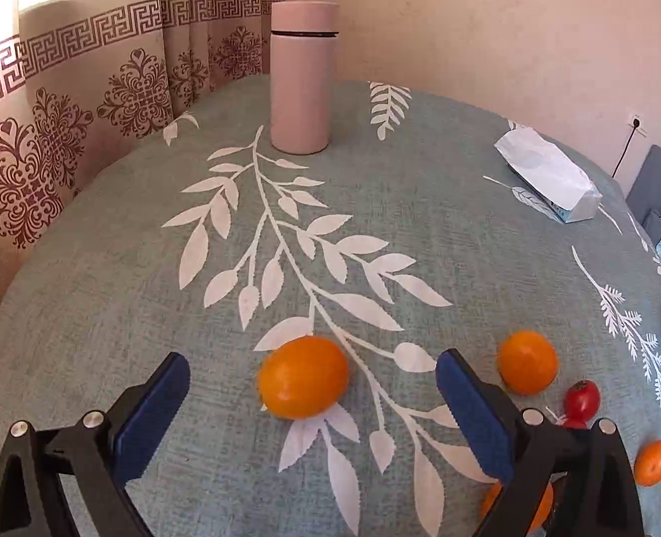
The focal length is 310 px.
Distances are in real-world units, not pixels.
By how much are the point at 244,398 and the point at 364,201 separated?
18.3cm

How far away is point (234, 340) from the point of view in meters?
0.165

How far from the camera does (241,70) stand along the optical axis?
56.7cm

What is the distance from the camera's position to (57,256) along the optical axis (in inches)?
6.18

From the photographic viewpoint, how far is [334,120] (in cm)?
36.4

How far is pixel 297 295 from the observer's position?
0.624 feet

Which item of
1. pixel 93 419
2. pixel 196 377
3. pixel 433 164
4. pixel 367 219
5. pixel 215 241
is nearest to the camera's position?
pixel 93 419

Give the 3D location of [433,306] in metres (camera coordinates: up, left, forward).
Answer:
(-0.025, -0.069, 0.196)

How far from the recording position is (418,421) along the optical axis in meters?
0.145

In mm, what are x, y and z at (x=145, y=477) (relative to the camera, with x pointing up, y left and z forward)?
(-102, 87, 102)

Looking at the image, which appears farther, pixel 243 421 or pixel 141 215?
pixel 141 215

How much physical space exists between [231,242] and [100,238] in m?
0.105

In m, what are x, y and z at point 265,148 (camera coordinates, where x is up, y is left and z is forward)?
(0.126, 0.068, 0.302)

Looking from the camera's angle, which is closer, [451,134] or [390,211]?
[390,211]

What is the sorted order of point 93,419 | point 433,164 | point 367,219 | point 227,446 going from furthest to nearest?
point 433,164 → point 367,219 → point 227,446 → point 93,419

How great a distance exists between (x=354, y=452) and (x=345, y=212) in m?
0.176

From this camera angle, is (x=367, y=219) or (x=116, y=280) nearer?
(x=116, y=280)

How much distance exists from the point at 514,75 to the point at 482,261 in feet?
3.350

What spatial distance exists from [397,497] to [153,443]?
114 millimetres

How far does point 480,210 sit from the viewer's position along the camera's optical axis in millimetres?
273

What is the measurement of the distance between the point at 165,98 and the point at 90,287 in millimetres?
339

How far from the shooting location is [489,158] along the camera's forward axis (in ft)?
1.157

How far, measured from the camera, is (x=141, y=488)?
0.318 ft
